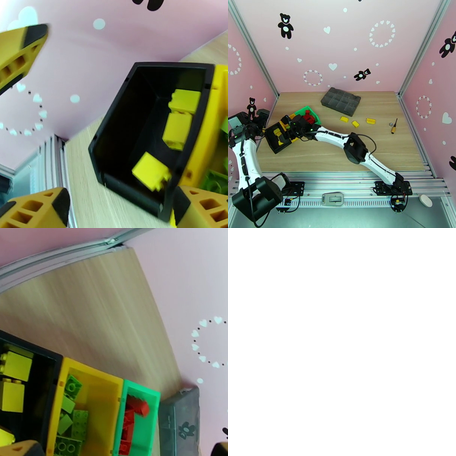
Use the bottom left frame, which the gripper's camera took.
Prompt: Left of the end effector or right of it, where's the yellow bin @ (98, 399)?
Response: left

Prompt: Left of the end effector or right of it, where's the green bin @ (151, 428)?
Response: right

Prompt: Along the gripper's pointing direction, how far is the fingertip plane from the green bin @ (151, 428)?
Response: ~225 millimeters

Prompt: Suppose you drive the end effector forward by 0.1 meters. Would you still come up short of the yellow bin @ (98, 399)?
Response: yes

